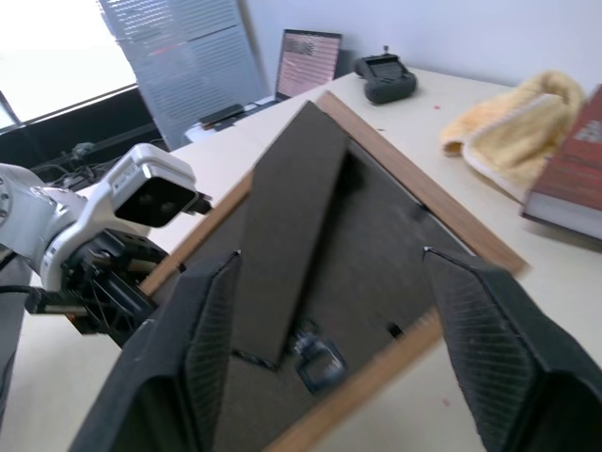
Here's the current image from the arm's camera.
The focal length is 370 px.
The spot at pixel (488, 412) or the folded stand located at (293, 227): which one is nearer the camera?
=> the spot at pixel (488, 412)
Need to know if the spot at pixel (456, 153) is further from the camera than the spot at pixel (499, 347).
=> yes
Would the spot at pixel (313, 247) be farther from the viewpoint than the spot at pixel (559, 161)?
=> no
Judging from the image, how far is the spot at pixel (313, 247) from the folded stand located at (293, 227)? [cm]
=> 1.4 cm
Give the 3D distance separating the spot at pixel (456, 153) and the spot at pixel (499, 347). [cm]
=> 47.6 cm
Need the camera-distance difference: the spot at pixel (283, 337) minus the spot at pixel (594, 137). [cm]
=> -21.6 cm
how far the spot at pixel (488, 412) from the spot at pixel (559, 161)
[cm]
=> 39.3 cm
